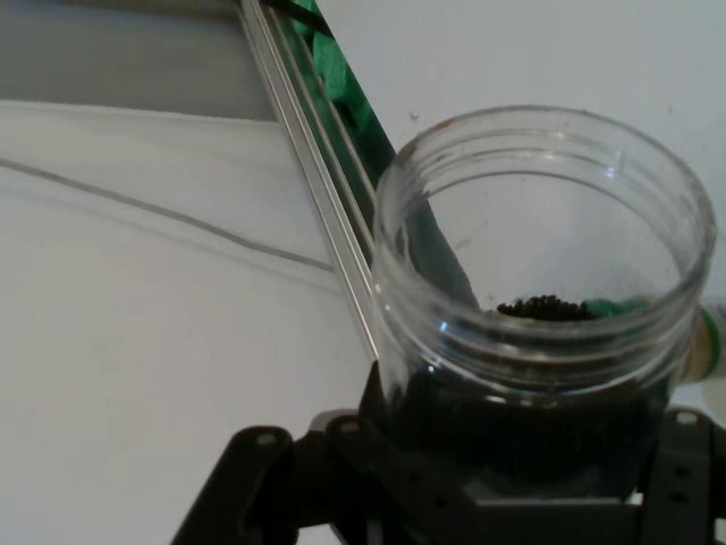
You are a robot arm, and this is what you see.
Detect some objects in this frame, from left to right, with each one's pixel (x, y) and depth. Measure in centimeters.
green cloth: [340, 85], 84.0 cm
metal rail: [340, 190], 75.5 cm

